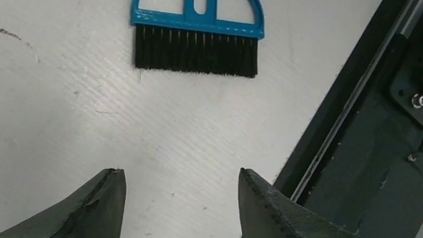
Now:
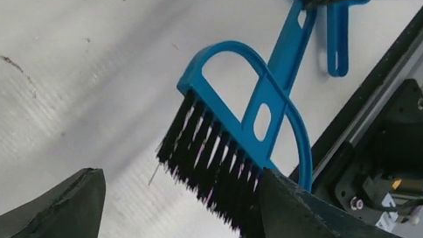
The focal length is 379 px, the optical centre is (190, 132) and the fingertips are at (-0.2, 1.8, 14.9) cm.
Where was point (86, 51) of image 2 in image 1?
[79, 2]
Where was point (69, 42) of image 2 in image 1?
out of view
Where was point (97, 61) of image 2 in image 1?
[92, 11]
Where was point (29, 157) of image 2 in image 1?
[50, 122]
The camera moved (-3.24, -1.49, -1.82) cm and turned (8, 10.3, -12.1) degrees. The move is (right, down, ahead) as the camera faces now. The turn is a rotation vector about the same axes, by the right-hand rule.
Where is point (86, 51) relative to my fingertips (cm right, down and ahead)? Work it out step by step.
Match in image 1: (79, 2)
Lens distortion: small
Corrected for the turn = (79, 2) rotated by (-8, -10.3, 12.1) degrees = (33, 25)
Parallax in x = 33 - 86 = -53 px
Pixels from centre = 33 - 190 = -157 px
Depth = (focal length * move right - pixels from centre * move ahead) / parallax = (379 * (-3.24) - (-157) * (-1.82)) / (-53) = (-1227.96 - 285.74) / (-53) = -1513.7 / (-53) = 28.6 cm
Right of the camera = (x - centre x) * depth / focal length = (86 - 190) * 28.6 / 379 = -7.8 cm
Down from the camera = (y - centre y) * depth / focal length = (51 - 132) * 28.6 / 379 = -6.1 cm
From the fingertips = (right, down, depth) - fingertips = (-7.8, -6.1, 28.6) - (-0.2, 1.8, 14.9) = (-7.6, -7.9, 13.7) cm
If I closed now, would that point be between the fingertips? no
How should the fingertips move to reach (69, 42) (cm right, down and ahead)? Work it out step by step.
Match in image 1: out of view, so can't triangulate
Estimated depth ~ 27.4 cm
Right of the camera ~ -8.9 cm
Down from the camera ~ -6.6 cm
From the fingertips = (right, down, depth) - fingertips = (-8.9, -6.6, 27.4) - (-0.2, 1.8, 14.9) = (-8.7, -8.4, 12.5) cm
If I closed now, would that point be between the fingertips? no
